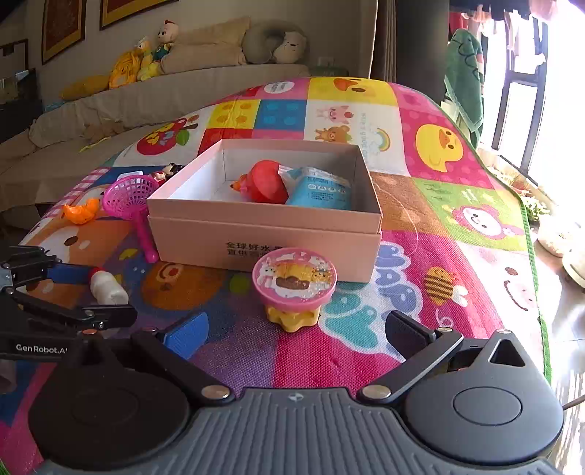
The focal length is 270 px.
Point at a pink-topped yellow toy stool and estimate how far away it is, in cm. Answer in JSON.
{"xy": [295, 281], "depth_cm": 17.5}
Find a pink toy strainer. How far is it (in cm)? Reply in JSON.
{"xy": [124, 198], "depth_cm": 32.4}
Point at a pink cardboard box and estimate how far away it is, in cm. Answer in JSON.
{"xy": [202, 223], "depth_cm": 21.4}
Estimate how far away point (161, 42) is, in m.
1.105
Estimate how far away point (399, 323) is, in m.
0.110
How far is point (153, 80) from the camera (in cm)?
111.9
